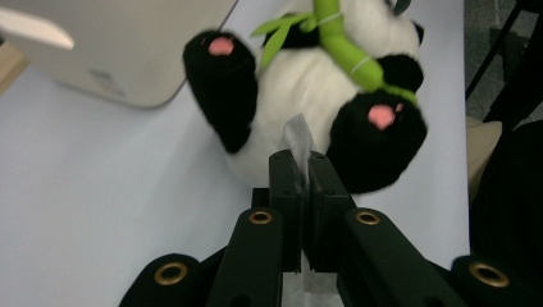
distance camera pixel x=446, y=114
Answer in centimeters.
About 29.4 cm

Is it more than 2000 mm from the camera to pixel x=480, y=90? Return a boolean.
False

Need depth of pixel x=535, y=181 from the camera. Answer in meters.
About 0.329 m

